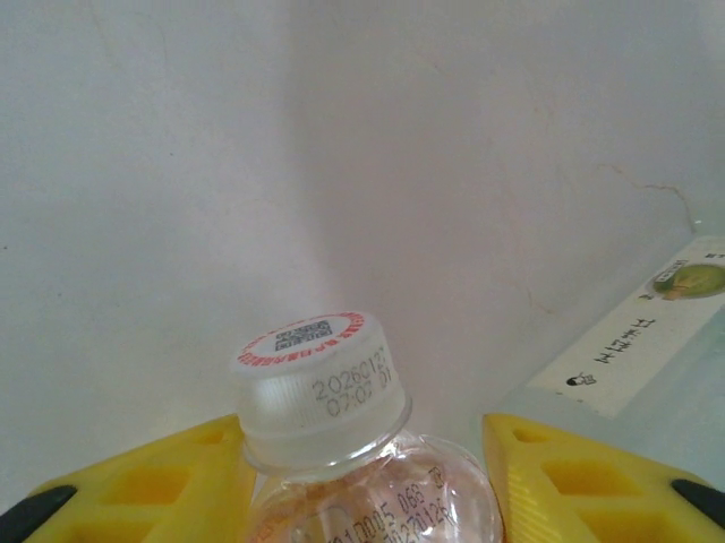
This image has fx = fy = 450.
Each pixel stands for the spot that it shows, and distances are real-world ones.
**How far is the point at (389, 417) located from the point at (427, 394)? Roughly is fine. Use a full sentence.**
The point at (389, 417) and the point at (427, 394) sit about 3 inches from each other.

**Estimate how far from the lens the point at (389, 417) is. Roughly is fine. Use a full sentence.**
The point at (389, 417) is at a depth of 3 inches.

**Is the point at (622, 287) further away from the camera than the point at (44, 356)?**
Yes.

